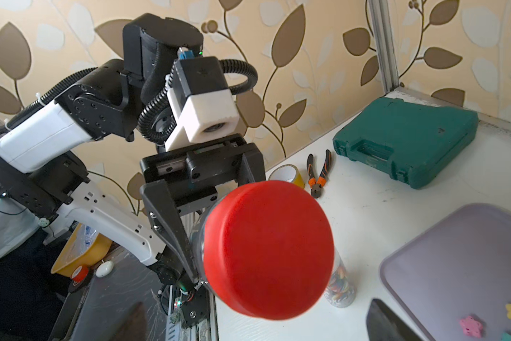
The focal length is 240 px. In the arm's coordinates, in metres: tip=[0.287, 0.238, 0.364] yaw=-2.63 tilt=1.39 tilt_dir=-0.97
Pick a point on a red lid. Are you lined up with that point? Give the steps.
Red lid: at (267, 249)
Where the gripper would land, going straight down: below the picture
Offset right in the picture ≈ 0.010 m
Offset up in the picture ≈ 0.023 m
Picture right, in the arm's axes = (cos(yaw), sin(yaw)) = (cos(-2.63), sin(-2.63)) = (-0.872, -0.490)
Picture up, in the arm's axes = (-sin(yaw), cos(yaw)) = (0.490, -0.872)
Move = offset right · picture right + offset up · picture up = 0.010 · (-0.872, -0.490) + 0.023 · (0.490, -0.872) = (0.003, -0.025) m
Target = tip + move = (0.287, 0.238) + (0.003, -0.025) = (0.290, 0.213) m
Distance to move = √(0.003² + (-0.025)²) = 0.025 m
Lined up (within 0.02 m)? 0.025 ≥ 0.02, so no
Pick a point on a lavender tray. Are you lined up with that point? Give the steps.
Lavender tray: at (481, 259)
Where the gripper would land, going straight down: below the picture
Offset right in the picture ≈ 0.207 m
Offset up in the picture ≈ 0.168 m
Picture right, in the arm's axes = (cos(yaw), sin(yaw)) = (cos(-2.63), sin(-2.63)) = (-0.872, -0.490)
Picture up, in the arm's axes = (-sin(yaw), cos(yaw)) = (0.490, -0.872)
Move = offset right · picture right + offset up · picture up = 0.207 · (-0.872, -0.490) + 0.168 · (0.490, -0.872) = (-0.098, -0.248) m
Target = tip + move = (0.287, 0.238) + (-0.098, -0.248) = (0.189, -0.010) m
Distance to move = √((-0.098)² + (-0.248)²) = 0.267 m
Lined up (within 0.02 m)? 0.267 ≥ 0.02, so no
